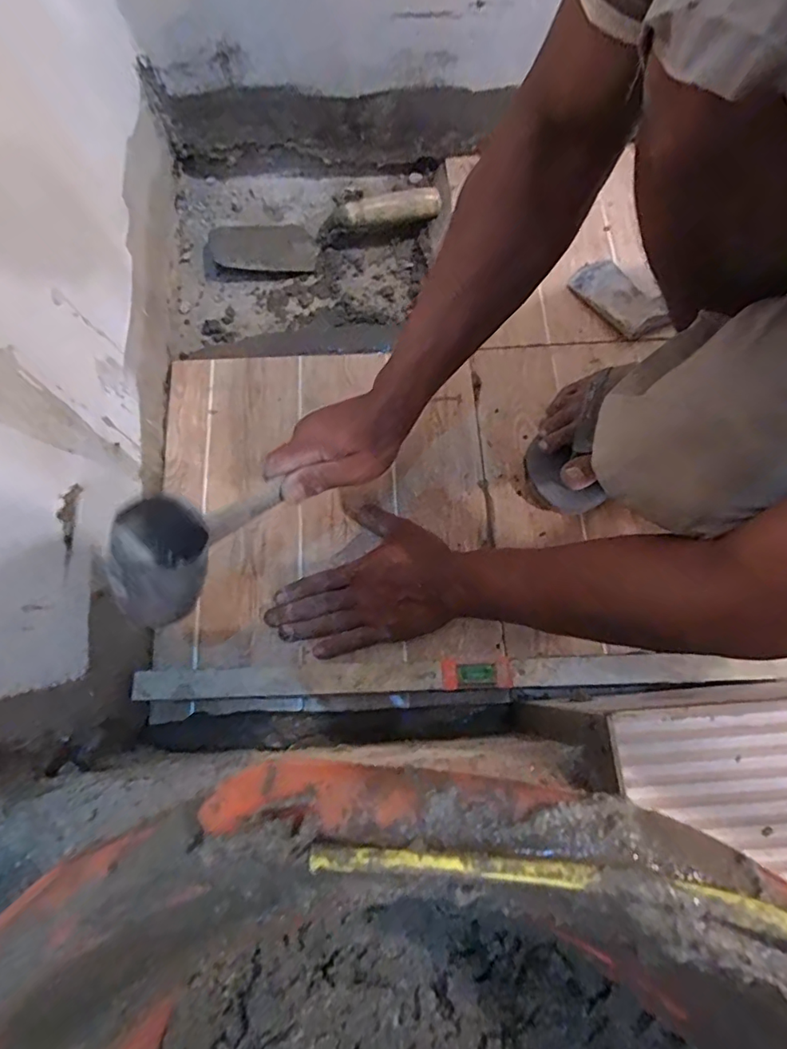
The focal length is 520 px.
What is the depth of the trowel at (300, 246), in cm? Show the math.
Edges: (208, 255), (442, 206)
Physical span ~ 30.9 cm
Apparent span = sqrt((442 - 208)**2 + (255 - 206)**2) = 239 px
Depth = focal length * physical span / apparent span = 520 * 30.9 / 239 = 67.2 cm
